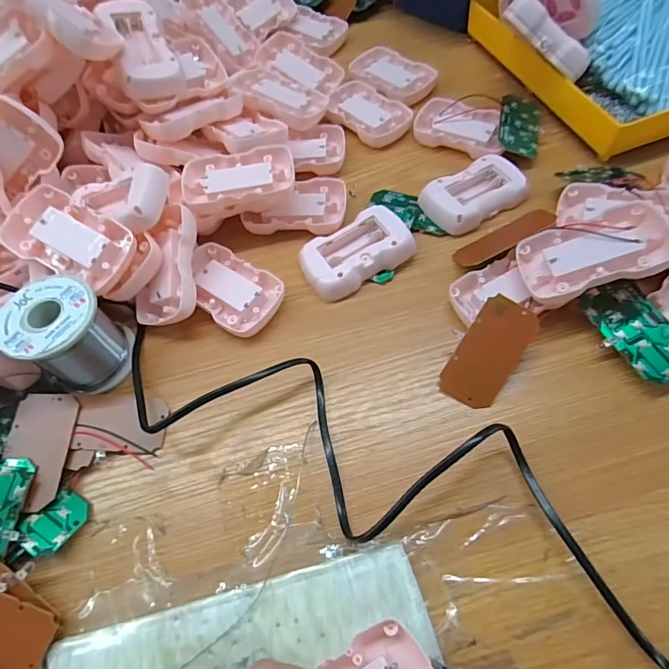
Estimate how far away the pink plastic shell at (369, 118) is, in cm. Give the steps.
Edge pixels: (331, 94), (404, 134)
Real size ≈ 8.2 cm
Size in pixels = √((404 - 331)² + (134 - 94)²) = 83 px
Focal length ≈ 450 px
Distance = focal length × real size / size in pixels = 450 × 8.2 / 83 = 44.5 cm
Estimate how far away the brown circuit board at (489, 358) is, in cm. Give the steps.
Edge pixels: (519, 304), (459, 402)
Real size ≈ 7.7 cm
Size in pixels = √((519 - 459)² + (402 - 304)²) = 115 px
Distance = focal length × real size / size in pixels = 450 × 7.7 / 115 = 30.1 cm
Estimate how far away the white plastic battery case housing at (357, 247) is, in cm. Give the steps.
Edge pixels: (307, 281), (404, 223)
Real size ≈ 8.9 cm
Size in pixels = √((404 - 307)² + (281 - 223)²) = 113 px
Distance = focal length × real size / size in pixels = 450 × 8.9 / 113 = 35.4 cm
